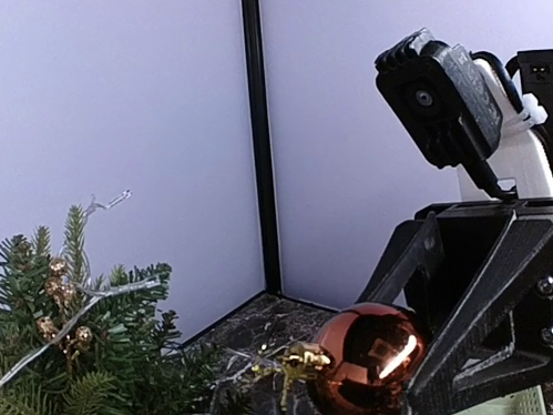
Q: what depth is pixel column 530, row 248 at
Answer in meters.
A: 0.106 meters from the camera.
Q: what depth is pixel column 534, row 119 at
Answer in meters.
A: 0.127 meters from the camera.
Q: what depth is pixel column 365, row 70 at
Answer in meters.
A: 0.708 meters from the camera.
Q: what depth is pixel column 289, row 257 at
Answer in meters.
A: 0.964 meters from the camera.
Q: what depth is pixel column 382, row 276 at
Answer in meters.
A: 0.153 meters from the camera.
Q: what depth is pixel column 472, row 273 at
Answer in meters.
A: 0.157 meters from the camera.
